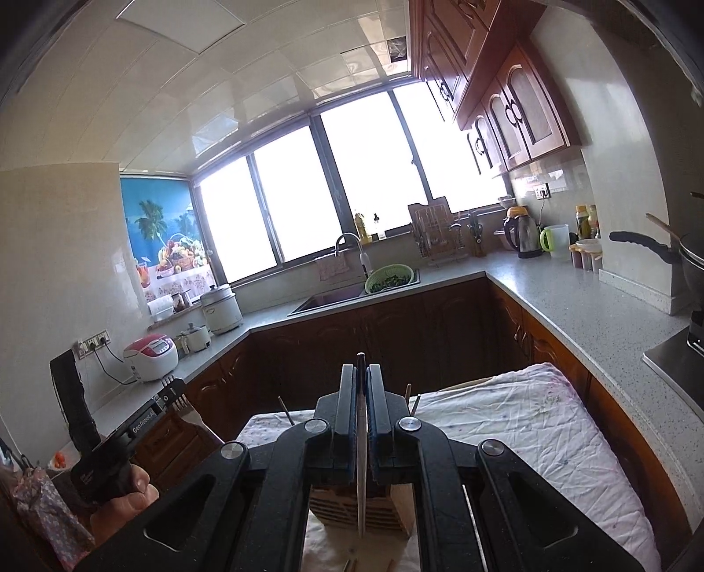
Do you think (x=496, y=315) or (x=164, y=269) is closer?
(x=496, y=315)

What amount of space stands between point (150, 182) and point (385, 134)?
201.1 centimetres

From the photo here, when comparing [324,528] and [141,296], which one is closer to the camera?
[324,528]

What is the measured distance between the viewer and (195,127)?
1.403 m

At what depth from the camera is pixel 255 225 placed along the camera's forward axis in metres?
2.237

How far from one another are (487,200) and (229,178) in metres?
2.245

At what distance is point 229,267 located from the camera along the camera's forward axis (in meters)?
2.402

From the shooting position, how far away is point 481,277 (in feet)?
4.128

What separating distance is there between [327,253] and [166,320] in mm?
1342

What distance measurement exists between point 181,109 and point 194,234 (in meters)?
1.272

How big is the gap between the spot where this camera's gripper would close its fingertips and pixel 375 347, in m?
1.379

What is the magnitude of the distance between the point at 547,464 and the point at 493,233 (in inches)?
62.40

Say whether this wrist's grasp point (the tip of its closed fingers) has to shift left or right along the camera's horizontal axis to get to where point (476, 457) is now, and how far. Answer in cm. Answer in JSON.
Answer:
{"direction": "right", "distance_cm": 3.3}

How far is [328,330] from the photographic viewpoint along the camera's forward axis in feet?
4.973

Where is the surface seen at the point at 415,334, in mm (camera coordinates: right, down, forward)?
(305, 171, 1418)

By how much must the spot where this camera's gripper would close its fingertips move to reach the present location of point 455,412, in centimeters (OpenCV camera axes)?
(19.5, 18.7, 36.1)

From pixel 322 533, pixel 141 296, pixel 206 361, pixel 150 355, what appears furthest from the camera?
pixel 141 296

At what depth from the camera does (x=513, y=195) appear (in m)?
1.717

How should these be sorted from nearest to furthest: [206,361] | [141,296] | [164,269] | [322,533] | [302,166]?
[322,533]
[206,361]
[141,296]
[164,269]
[302,166]

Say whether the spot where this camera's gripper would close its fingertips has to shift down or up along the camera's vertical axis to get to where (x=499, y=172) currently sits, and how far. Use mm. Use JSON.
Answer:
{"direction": "up", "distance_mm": 753}

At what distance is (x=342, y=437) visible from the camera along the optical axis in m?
0.076

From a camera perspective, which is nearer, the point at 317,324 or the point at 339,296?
the point at 317,324

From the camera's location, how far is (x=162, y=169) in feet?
5.687

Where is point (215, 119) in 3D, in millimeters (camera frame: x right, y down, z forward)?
(-1036, -1330, 1445)

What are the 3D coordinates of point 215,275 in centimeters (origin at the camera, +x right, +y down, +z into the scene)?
(-137.4, -25.5, 235.7)

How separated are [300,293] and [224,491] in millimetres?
2110

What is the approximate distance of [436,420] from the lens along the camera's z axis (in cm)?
49.1
